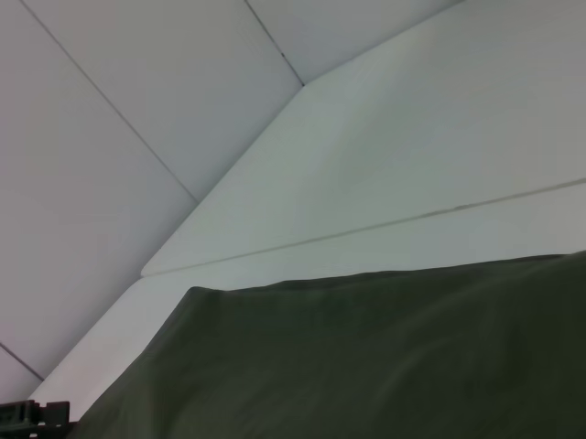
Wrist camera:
How far off is the surface at [75, 271] from whoever took this picture?
Options: 50.3 cm | 148.2 cm | 29.3 cm | 86.4 cm
86.4 cm

closer to camera: the shirt at pixel [366, 358] or the surface at [119, 104]?
Options: the shirt at pixel [366, 358] | the surface at [119, 104]
the shirt at pixel [366, 358]

Find the depth of the surface at [351, 339].
Options: 40.4 cm | 7.3 cm | 22.9 cm | 13.0 cm
40.4 cm

Am I right that the surface at [395, 111] is closer to the camera than the surface at [185, 207], or not?
Options: No | Yes
Yes

For this image, determine the depth of the surface at [436, 89].
Options: 23.1 cm | 49.0 cm | 71.4 cm | 33.7 cm
71.4 cm

